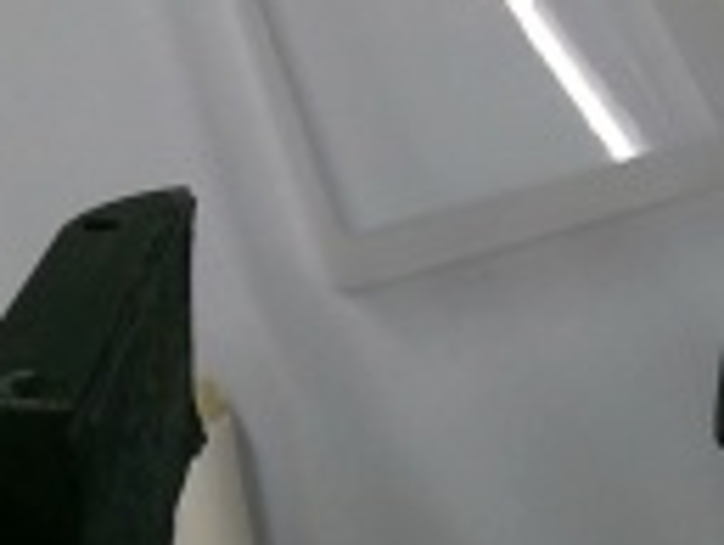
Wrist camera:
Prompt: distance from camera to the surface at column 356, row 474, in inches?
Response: approximately 6.8in

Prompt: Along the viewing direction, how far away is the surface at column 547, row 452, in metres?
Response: approximately 0.174m

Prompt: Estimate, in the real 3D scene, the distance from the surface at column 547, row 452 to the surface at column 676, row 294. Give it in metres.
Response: approximately 0.032m

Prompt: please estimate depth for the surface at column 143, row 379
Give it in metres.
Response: approximately 0.086m

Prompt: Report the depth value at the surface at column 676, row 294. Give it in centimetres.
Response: approximately 18.5cm

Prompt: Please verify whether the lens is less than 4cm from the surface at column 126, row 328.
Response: no

